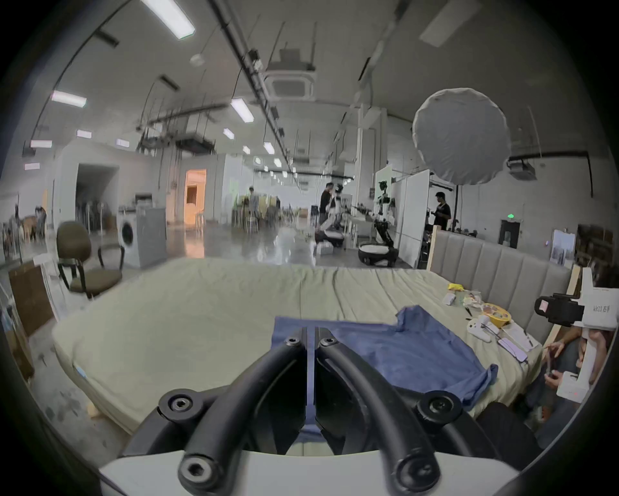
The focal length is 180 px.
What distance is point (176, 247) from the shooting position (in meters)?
3.26

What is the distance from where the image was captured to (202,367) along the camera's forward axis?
1.120 feet

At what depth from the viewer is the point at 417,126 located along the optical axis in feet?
3.39

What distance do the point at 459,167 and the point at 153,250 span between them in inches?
140.53

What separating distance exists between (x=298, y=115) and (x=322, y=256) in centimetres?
638.8

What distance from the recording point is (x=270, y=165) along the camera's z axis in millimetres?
7199

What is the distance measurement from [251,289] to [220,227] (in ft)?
19.67

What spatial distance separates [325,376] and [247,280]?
2.980ft

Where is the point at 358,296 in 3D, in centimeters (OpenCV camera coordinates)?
(23.2, 23.0, 84.6)

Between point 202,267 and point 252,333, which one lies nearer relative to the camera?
point 252,333

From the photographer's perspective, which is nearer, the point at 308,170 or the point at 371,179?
the point at 371,179

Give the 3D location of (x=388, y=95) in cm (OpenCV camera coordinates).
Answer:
(256.4, -500.4, 422.9)

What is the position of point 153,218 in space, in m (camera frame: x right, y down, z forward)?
(-2.127, -0.413, 1.881)

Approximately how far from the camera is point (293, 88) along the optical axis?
102.61 inches

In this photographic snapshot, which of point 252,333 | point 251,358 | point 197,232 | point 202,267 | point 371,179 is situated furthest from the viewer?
point 371,179

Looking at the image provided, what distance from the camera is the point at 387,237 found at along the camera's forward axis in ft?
10.20

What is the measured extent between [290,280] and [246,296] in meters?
0.29

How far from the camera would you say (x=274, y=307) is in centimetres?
68.2

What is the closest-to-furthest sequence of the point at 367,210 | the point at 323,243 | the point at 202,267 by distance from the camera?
1. the point at 202,267
2. the point at 367,210
3. the point at 323,243

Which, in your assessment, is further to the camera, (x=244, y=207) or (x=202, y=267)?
(x=244, y=207)

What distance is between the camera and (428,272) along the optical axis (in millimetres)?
1290

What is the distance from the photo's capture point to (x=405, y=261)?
329.9 centimetres

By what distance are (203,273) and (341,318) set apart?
30.49 inches
